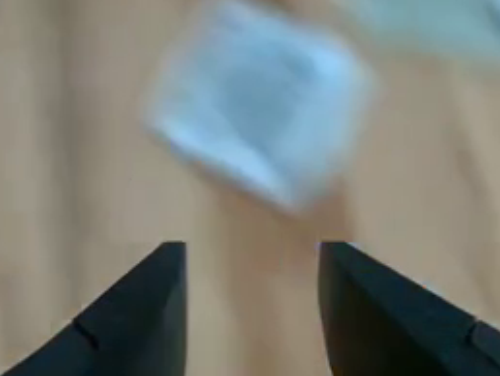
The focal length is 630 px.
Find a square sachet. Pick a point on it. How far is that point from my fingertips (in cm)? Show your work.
Where the fingertips would meet: pixel (261, 264), depth: about 10.9 cm
Square sachet: pixel (260, 99), depth: about 20.0 cm
Forward = object depth - fingertip depth = 20.0 - 10.9 = 9.1 cm
Right of the fingertips: about 0.9 cm
Down from the fingertips: about -3.7 cm
Straight-line distance = sqrt(forward^2 + right^2 + down^2) = sqrt(9.1^2 + 0.9^2 + (-3.7)^2) = 9.9 cm
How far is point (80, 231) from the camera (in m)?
0.18
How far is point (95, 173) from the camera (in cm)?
18.8
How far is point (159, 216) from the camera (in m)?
0.18
